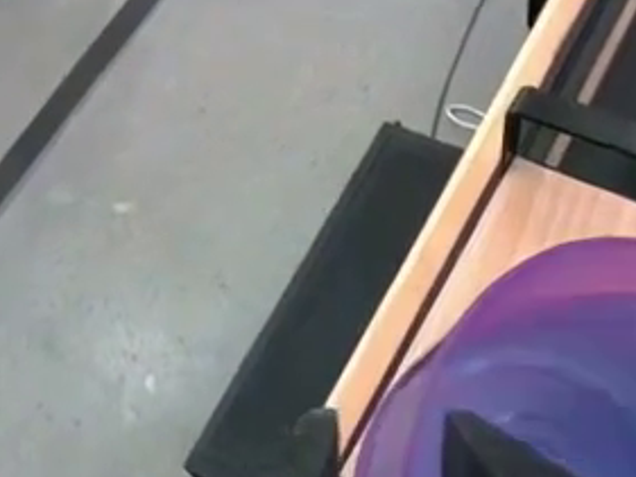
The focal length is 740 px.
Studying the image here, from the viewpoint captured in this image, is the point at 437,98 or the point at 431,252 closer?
the point at 431,252

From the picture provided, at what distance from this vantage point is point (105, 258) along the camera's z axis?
55.49 inches

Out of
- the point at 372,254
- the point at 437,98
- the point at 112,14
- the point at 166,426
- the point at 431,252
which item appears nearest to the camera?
the point at 431,252

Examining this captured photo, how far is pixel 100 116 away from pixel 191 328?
533 millimetres

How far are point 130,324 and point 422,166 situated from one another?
2.324 feet

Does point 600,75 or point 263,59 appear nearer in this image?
point 600,75

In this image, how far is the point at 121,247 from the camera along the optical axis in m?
1.413

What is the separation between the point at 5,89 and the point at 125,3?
0.324 m

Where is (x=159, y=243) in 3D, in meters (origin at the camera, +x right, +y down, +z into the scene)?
(-0.300, 0.011, 1.402)

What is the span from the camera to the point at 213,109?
1.515 metres

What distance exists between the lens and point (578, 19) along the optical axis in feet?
1.419

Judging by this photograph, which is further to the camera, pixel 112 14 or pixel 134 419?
pixel 112 14

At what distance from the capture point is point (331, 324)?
79.1cm

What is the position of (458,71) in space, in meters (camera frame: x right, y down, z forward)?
(0.271, -0.320, 1.453)

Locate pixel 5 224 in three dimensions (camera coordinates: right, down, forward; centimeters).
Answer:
(-62.8, -2.5, 148.6)

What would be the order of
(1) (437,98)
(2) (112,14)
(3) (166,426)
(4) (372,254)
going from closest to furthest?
(4) (372,254) < (3) (166,426) < (1) (437,98) < (2) (112,14)

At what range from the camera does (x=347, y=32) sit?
1535 mm

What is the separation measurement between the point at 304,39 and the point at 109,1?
0.477 m

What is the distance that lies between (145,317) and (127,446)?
0.775ft

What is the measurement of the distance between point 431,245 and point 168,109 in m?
1.234

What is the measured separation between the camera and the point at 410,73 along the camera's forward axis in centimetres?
146.4

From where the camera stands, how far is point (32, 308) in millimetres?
1392

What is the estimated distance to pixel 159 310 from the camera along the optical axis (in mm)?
1339
